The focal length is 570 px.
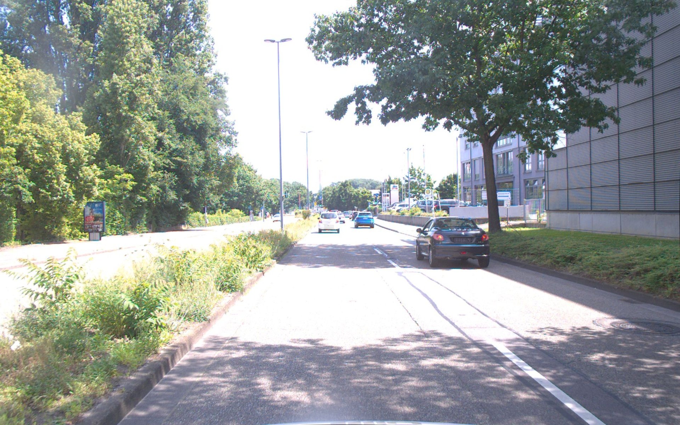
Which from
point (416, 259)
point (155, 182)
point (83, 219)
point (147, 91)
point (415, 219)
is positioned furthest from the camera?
point (415, 219)

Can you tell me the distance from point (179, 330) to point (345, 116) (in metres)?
16.1

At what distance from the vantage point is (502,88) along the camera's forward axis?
21007mm

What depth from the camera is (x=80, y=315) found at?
22.1 feet

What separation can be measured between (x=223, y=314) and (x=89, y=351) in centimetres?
282

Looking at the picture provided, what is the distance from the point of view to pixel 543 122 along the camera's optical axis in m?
18.9

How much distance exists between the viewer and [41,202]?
3176cm

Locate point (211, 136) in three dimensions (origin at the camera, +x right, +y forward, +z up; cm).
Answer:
(-1384, 5899, 718)

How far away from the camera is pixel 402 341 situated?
22.4 feet

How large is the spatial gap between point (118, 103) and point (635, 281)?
39.1 m

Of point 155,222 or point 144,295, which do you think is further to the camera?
point 155,222

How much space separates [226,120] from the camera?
58.0 metres

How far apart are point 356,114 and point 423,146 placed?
32441 millimetres

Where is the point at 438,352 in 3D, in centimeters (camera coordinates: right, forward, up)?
(103, 634, -152)

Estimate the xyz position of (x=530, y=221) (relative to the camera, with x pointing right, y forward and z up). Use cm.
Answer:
(1237, 3823, -77)

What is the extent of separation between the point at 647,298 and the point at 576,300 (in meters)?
1.21

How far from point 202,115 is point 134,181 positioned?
1150 cm

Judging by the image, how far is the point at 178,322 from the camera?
6.78 meters

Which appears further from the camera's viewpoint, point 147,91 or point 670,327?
point 147,91

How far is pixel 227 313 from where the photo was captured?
845 centimetres

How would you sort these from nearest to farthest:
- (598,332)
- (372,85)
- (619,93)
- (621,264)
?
(598,332)
(621,264)
(372,85)
(619,93)

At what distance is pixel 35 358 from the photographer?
15.6 ft

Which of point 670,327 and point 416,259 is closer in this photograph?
point 670,327
